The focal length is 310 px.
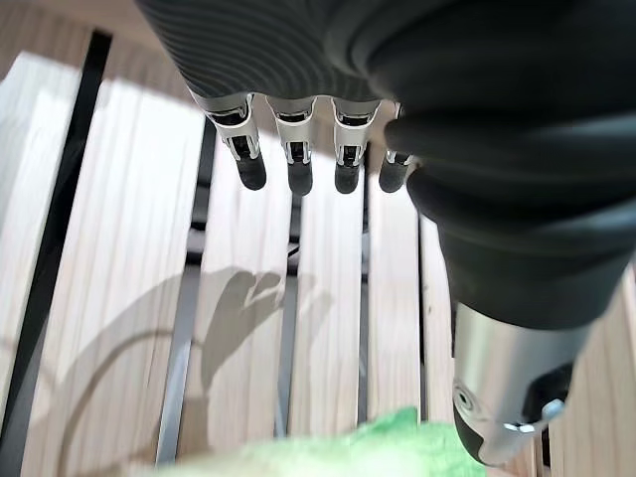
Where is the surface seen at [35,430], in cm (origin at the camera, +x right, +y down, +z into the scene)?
(-16.3, 9.7, 17.4)

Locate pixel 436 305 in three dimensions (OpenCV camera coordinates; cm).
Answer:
(12.9, 5.6, 36.0)

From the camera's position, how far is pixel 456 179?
0.201ft

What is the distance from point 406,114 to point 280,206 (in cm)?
22.0

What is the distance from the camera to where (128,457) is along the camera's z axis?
19.6cm

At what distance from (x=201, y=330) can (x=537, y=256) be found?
22.2 cm

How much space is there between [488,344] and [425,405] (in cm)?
29.6

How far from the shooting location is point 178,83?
24.2 centimetres

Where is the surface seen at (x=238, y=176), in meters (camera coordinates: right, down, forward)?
(-0.072, -0.067, 0.258)

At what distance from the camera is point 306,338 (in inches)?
10.81

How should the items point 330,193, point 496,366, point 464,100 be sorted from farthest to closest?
point 330,193 → point 496,366 → point 464,100

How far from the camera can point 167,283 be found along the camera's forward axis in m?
0.22

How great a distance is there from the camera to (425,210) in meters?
0.07

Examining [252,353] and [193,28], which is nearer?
[193,28]

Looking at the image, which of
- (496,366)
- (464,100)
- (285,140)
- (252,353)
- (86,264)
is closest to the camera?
(464,100)

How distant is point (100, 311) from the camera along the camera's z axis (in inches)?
7.88

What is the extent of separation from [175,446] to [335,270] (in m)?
0.18

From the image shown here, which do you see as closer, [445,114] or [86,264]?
[445,114]

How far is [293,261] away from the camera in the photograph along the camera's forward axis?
0.28m

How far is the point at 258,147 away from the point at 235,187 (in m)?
0.12

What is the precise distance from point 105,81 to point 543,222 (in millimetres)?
274

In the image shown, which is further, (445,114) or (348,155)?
(348,155)

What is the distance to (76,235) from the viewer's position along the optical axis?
19.8 cm
